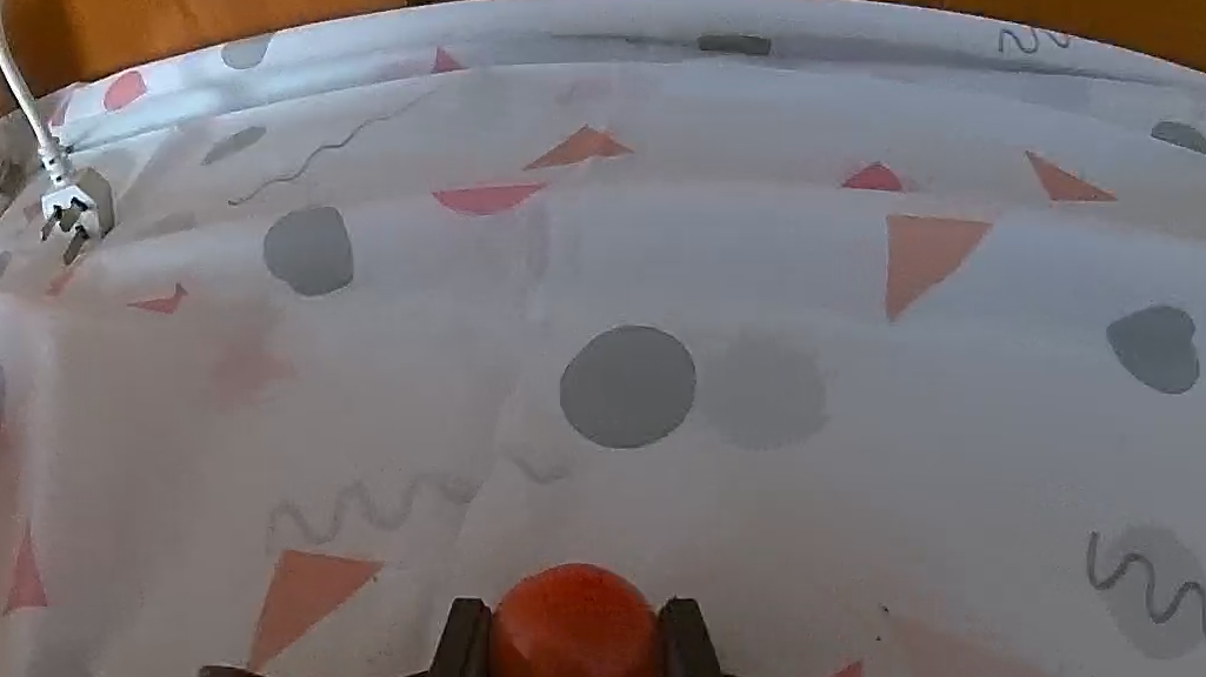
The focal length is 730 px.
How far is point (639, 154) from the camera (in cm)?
21.7
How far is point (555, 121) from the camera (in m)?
0.235
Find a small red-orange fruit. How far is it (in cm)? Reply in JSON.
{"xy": [578, 654], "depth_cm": 10.7}
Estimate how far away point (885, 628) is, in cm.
12.2
